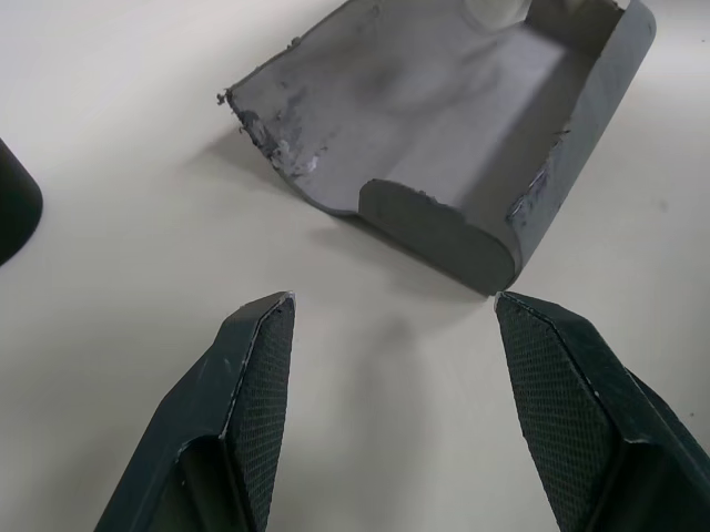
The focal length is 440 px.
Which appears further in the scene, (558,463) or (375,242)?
(375,242)

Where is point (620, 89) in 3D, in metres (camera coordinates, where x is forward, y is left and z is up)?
(0.169, -0.103, 0.070)

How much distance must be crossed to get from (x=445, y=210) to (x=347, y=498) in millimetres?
81

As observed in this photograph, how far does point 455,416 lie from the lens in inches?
4.72

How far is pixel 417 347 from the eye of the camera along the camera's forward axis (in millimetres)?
134

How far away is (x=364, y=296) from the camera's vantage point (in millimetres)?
145

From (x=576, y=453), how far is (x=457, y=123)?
154 millimetres

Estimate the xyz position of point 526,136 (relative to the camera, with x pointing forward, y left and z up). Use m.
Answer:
(0.185, -0.072, 0.056)

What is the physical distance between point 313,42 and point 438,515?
17.2 cm

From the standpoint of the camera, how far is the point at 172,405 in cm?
6.4

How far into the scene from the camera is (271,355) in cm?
8.1

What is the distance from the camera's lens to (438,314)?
140mm

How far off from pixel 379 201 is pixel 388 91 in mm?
83

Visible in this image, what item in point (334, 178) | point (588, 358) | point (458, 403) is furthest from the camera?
point (334, 178)

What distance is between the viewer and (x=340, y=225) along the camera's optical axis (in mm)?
162

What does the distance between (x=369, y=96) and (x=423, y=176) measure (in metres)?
0.052

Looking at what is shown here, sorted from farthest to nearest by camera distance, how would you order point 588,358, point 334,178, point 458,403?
point 334,178 → point 458,403 → point 588,358

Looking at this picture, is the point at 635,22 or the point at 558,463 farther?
the point at 635,22

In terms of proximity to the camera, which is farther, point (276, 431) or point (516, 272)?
point (516, 272)

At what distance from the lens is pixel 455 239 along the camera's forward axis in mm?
134

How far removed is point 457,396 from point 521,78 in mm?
159

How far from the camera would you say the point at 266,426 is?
0.074m

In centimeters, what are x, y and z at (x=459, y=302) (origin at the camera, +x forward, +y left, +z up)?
(14.2, -3.4, -1.1)
